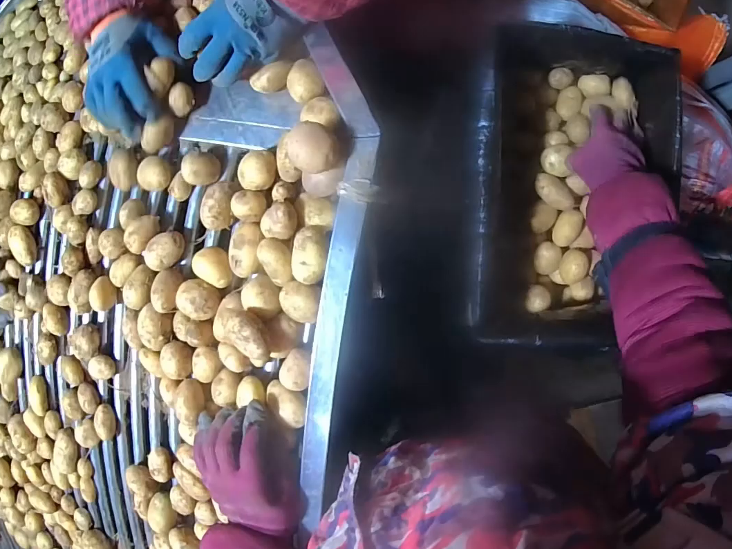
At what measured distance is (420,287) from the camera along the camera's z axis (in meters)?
0.859

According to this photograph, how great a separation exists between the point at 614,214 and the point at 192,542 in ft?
2.088

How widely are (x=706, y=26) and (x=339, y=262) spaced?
0.770m

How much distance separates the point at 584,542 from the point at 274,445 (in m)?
0.313

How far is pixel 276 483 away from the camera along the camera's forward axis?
373 millimetres

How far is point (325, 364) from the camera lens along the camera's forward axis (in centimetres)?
38.0

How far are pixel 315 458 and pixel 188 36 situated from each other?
42.0 cm

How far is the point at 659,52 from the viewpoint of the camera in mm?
385

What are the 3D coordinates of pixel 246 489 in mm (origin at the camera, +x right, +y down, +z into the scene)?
(-123, 201, 358)

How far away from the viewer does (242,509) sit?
36.3 centimetres

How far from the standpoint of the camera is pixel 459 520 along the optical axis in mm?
175

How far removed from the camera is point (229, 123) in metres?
0.432

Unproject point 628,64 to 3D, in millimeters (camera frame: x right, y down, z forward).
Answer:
(357, -305, 465)

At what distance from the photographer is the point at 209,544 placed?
350 millimetres

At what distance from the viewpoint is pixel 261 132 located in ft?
1.403

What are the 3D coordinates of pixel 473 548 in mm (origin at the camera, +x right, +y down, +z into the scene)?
(40, 120, 154)
